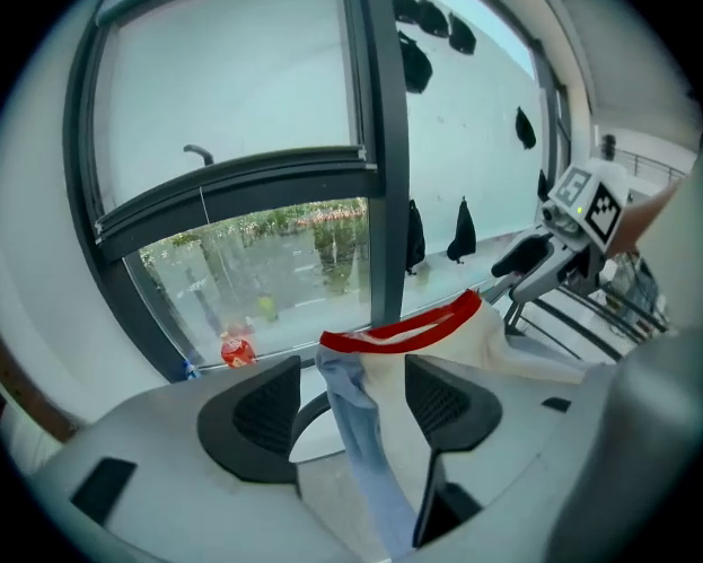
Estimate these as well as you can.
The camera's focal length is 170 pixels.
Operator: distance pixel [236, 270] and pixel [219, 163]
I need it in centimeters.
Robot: They're about 31 cm apart.
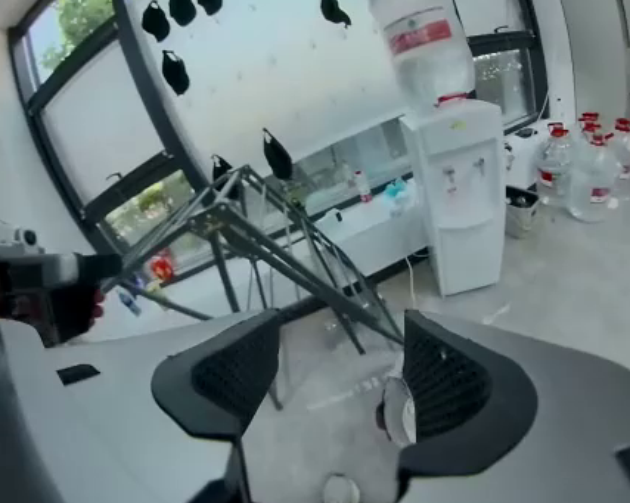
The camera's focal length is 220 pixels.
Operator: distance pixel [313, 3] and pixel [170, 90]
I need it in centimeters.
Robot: They're about 87 cm apart.
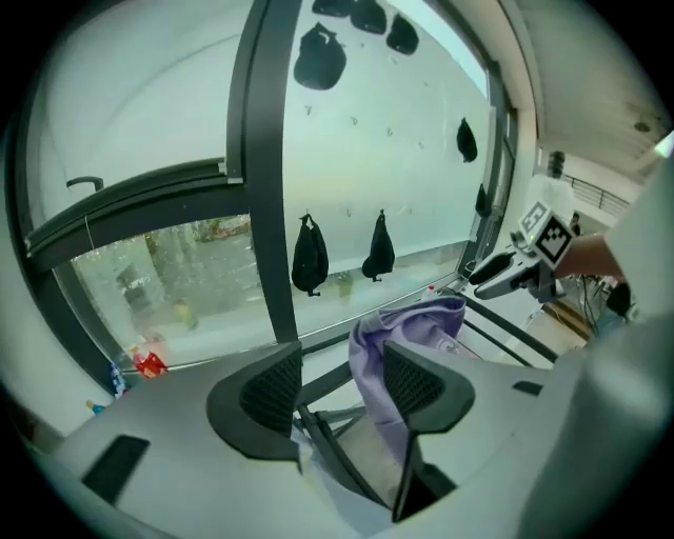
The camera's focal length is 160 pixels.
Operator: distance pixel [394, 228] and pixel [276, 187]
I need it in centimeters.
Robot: They're about 54 cm apart.
